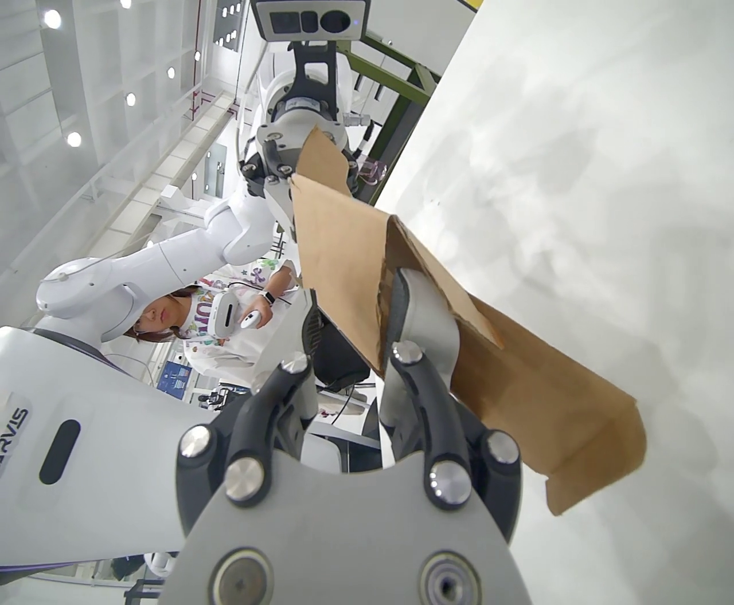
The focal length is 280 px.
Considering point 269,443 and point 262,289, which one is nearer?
point 269,443

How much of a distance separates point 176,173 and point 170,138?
98.2cm

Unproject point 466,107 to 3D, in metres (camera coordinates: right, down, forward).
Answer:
(0.148, -0.248, 0.356)

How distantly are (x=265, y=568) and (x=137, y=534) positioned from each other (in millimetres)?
470

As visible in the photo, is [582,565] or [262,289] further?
[262,289]

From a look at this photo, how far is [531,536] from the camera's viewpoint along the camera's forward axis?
18.2 cm

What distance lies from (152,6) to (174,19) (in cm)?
68.2

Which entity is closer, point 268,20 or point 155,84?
point 268,20

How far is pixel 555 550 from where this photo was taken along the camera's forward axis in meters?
0.165

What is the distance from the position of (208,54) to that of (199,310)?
7695mm

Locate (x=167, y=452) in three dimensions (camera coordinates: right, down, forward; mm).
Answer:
(-268, 230, 369)

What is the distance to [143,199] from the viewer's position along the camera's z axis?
5344 mm

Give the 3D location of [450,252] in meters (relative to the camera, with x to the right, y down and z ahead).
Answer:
(0.116, -0.048, 0.342)

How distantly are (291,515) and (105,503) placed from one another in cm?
43.3

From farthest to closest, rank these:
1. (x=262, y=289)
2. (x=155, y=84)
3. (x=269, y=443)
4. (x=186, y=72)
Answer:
(x=186, y=72) > (x=155, y=84) > (x=262, y=289) > (x=269, y=443)

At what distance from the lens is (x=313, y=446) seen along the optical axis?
534 millimetres

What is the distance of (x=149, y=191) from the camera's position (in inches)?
213.23

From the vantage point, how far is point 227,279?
37.61 inches

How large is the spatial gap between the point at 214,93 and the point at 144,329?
307.79 inches

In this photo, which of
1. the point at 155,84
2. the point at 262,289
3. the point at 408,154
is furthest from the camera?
the point at 155,84

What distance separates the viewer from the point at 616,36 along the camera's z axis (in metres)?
0.181

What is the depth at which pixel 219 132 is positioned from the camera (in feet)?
19.764

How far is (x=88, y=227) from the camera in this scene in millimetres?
4612
